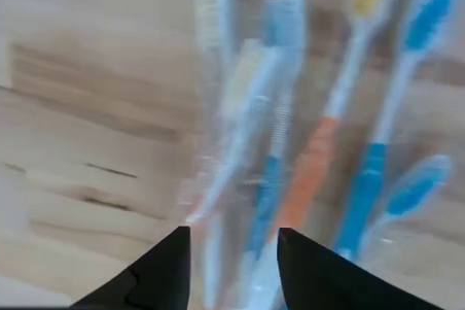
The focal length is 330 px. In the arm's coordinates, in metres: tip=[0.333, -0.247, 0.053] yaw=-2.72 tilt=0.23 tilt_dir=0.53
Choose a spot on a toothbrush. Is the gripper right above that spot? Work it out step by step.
Toothbrush: at (427, 18)
Going straight down, the gripper lands at: (252, 177)
Gap right in the image ≈ 0.059 m
Gap up in the image ≈ 0.068 m
Image right, in the arm's axes = (cos(yaw), sin(yaw)) = (cos(-2.72), sin(-2.72)) = (-0.912, -0.409)
Image up, in the arm's axes = (-sin(yaw), cos(yaw)) = (0.409, -0.912)
Move = gap right * image right + gap up * image up = 0.059 * (-0.912, -0.409) + 0.068 * (0.409, -0.912) = (-0.026, -0.086) m
New position = tip + move = (0.333, -0.247) + (-0.026, -0.086) = (0.307, -0.333) m
Length of the move = sqrt((-0.026)^2 + (-0.086)^2) = 0.090 m
Lined up (within 0.02 m)? 0.090 >= 0.02, so no
